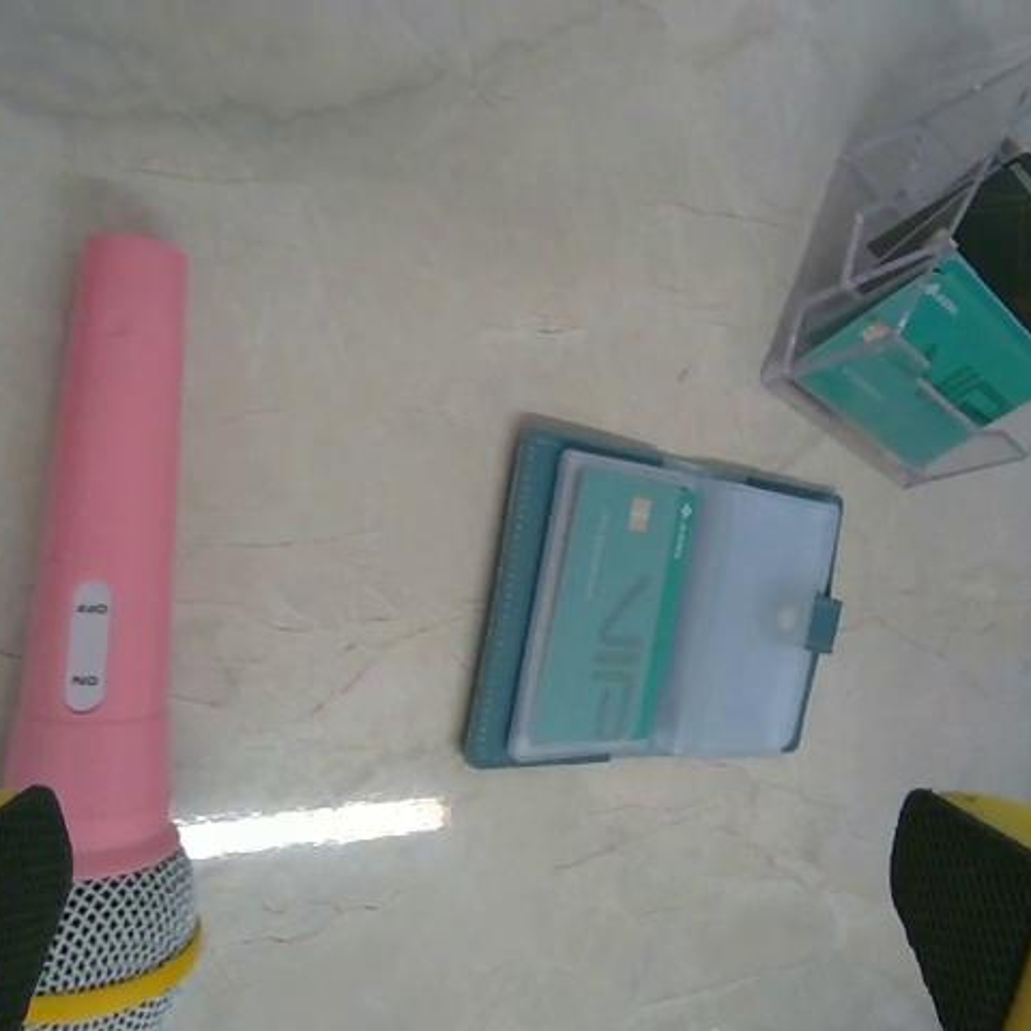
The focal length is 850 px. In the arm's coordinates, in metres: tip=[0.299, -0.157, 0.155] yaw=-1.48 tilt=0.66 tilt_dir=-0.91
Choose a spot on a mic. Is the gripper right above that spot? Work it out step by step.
Mic: pixel (91, 724)
Going straight down, the gripper lands at: (170, 608)
Offset right in the picture ≈ -0.024 m
Offset up in the picture ≈ -0.015 m
Picture right, in the arm's axes = (cos(yaw), sin(yaw)) = (cos(-1.48), sin(-1.48)) = (0.091, -0.996)
Picture up, in the arm's axes = (-sin(yaw), cos(yaw)) = (0.996, 0.091)
Move = offset right × picture right + offset up × picture up = -0.024 × (0.091, -0.996) + (-0.015) × (0.996, 0.091) = (-0.017, 0.023) m
New position = tip + move = (0.299, -0.157) + (-0.017, 0.023) = (0.282, -0.134) m
Length of the move = √((-0.017)² + 0.023²) = 0.029 m
Lined up (within 0.02 m)? 0.029 ≥ 0.02, so no
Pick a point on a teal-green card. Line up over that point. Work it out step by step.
Teal-green card: pixel (611, 623)
Going straight down, the gripper lands at: (170, 608)
Offset right in the picture ≈ 0.131 m
Offset up in the picture ≈ -0.019 m
Picture right, in the arm's axes = (cos(yaw), sin(yaw)) = (cos(-1.48), sin(-1.48)) = (0.091, -0.996)
Picture up, in the arm's axes = (-sin(yaw), cos(yaw)) = (0.996, 0.091)
Move = offset right × picture right + offset up × picture up = 0.131 × (0.091, -0.996) + (-0.019) × (0.996, 0.091) = (-0.007, -0.132) m
New position = tip + move = (0.299, -0.157) + (-0.007, -0.132) = (0.292, -0.289) m
Length of the move = √((-0.007)² + (-0.132)²) = 0.132 m
Lined up to begin with (within 0.02 m)? 0.132 ≥ 0.02, so no
